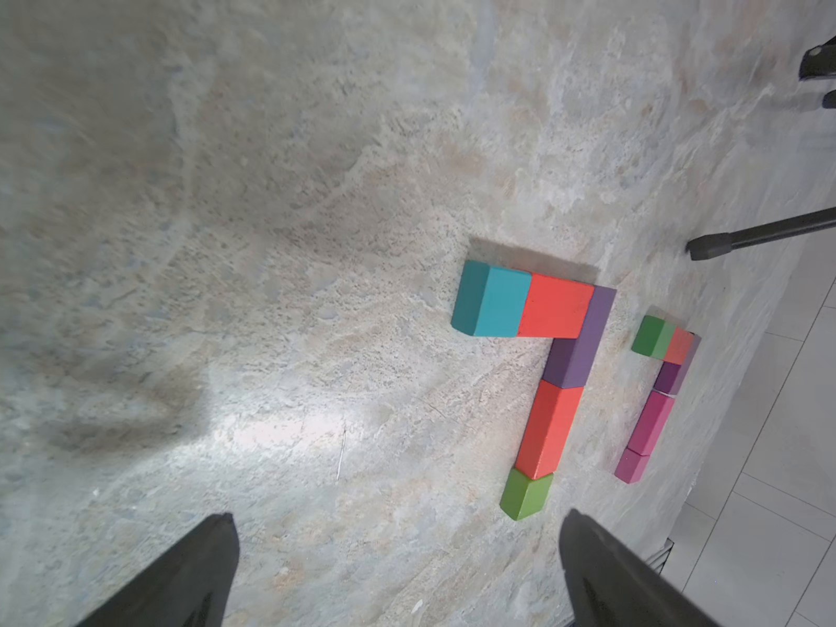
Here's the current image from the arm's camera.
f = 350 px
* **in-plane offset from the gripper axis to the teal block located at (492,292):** right by 3.9 centimetres, up by 3.4 centimetres
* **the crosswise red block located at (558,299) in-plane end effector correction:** right by 8.0 centimetres, up by 2.1 centimetres
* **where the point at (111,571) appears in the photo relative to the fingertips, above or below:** below
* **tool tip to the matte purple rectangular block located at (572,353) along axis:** 11.4 centimetres
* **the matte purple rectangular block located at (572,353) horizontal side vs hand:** right
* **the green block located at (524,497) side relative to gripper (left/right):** right
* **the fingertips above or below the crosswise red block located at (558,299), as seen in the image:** below
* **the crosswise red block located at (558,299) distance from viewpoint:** 17.7 centimetres
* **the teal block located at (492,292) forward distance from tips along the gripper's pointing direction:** 7.6 centimetres
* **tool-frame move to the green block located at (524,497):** right by 8.1 centimetres, down by 10.6 centimetres, forward by 9.5 centimetres
